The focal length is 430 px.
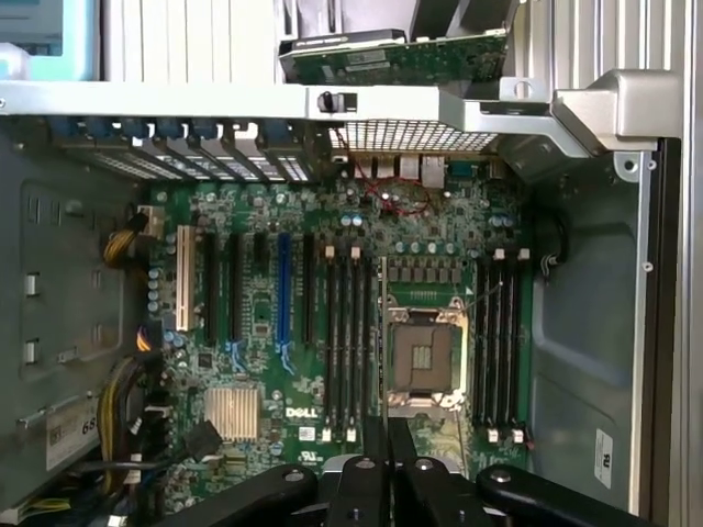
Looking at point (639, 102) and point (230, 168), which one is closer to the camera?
point (639, 102)

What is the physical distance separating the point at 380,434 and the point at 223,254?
10.79 inches

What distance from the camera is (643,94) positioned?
21.0cm

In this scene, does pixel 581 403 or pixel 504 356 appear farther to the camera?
pixel 504 356

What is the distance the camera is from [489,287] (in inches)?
14.19

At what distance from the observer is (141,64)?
1.239 ft

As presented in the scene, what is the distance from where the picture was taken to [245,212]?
364 millimetres

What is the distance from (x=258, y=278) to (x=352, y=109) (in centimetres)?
19.2

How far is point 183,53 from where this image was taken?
1.238 ft

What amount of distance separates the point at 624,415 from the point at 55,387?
13.16 inches

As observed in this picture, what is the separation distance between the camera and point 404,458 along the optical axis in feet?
0.35

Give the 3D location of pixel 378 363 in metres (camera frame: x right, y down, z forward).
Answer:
(0.023, 0.080, 0.363)

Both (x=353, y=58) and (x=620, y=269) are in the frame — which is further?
(x=353, y=58)

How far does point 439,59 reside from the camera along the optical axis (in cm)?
31.0

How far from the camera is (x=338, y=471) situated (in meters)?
0.10

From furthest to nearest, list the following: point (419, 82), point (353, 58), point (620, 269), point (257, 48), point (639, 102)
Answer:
1. point (257, 48)
2. point (419, 82)
3. point (353, 58)
4. point (620, 269)
5. point (639, 102)

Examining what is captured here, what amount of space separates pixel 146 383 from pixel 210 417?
0.06m

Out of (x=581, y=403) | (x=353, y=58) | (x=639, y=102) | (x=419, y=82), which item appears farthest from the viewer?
(x=419, y=82)

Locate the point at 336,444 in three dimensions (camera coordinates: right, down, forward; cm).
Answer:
(-1.2, 14.9, 36.5)

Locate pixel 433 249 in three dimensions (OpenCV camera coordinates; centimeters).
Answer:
(6.8, -1.5, 35.5)

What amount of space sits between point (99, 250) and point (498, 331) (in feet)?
1.03

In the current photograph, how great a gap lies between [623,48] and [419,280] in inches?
10.80

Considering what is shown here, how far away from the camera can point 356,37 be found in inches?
11.73
